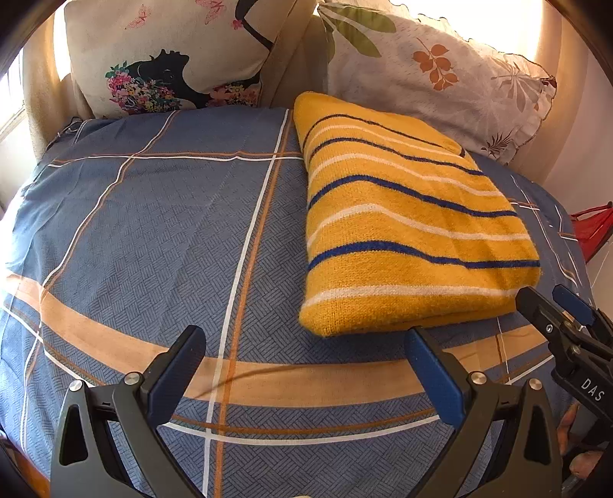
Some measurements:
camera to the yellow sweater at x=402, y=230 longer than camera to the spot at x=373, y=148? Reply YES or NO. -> NO
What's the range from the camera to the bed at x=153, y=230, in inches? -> Somewhere near 6.5 inches.
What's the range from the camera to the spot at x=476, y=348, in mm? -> The spot at x=476, y=348 sits about 138 millimeters away.
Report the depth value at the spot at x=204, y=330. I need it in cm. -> Close to 12.8 centimeters.
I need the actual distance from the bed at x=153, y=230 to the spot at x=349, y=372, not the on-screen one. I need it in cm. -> Best guess: 18.1 centimeters.
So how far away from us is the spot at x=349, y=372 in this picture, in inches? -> Looks like 4.9 inches.
